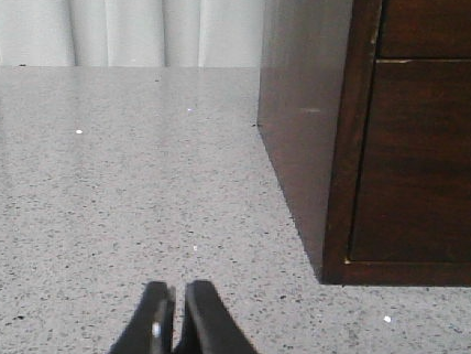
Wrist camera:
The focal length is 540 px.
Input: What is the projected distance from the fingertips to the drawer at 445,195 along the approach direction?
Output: Approximately 136 mm.
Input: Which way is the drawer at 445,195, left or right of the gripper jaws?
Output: Right.
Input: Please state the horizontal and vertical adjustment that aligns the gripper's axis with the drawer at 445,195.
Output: Right by 126 mm and down by 31 mm.
